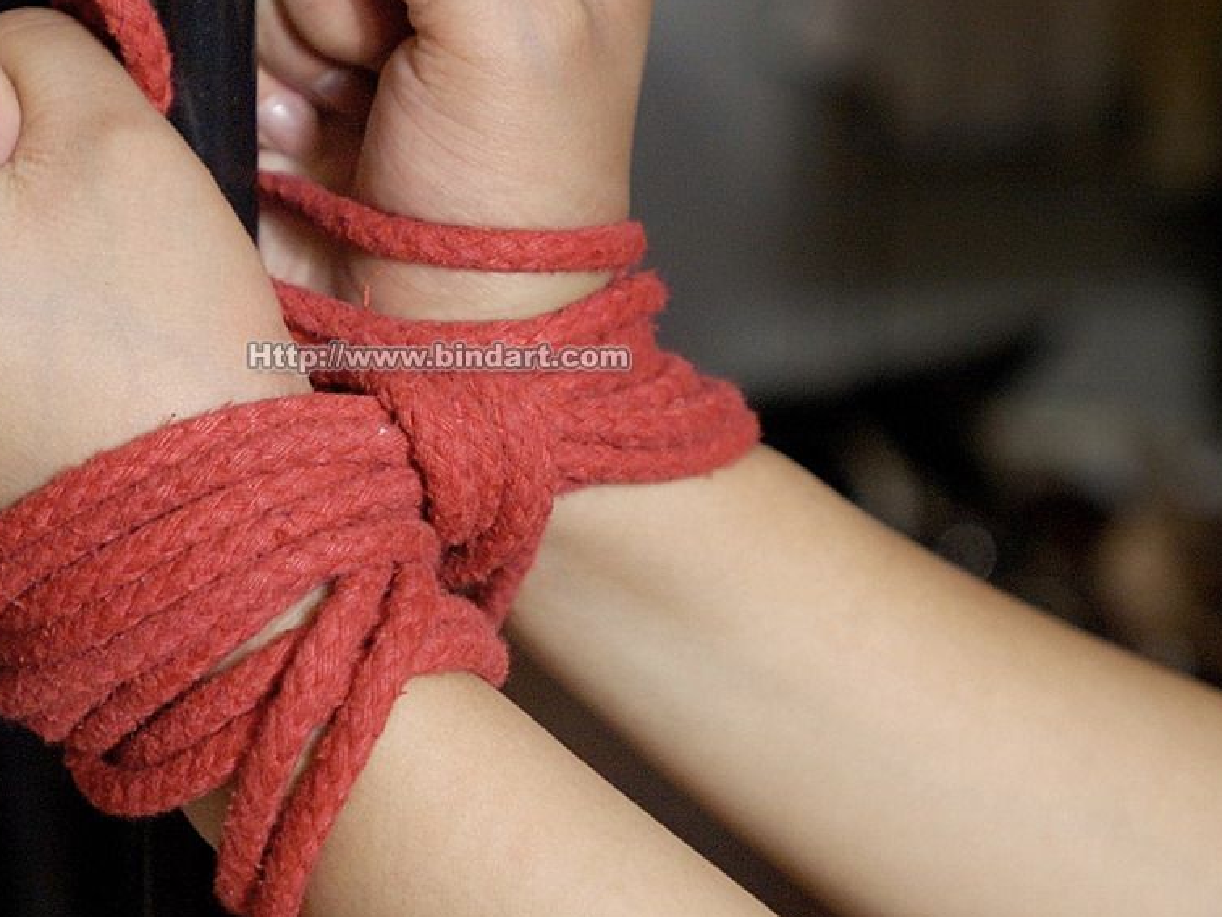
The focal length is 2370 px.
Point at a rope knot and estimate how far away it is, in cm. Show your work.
Location: (479, 471)
Edges: (450, 372), (513, 602)
Size in the image = √((513 − 450)² + (602 − 372)²) = 238 px
Real size ≈ 4.3 cm
Distance = focal length × real size / size in the image = 2370 × 4.3 / 238 = 42.8 cm
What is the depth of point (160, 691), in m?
0.390
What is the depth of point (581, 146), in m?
0.471
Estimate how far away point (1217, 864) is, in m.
0.497
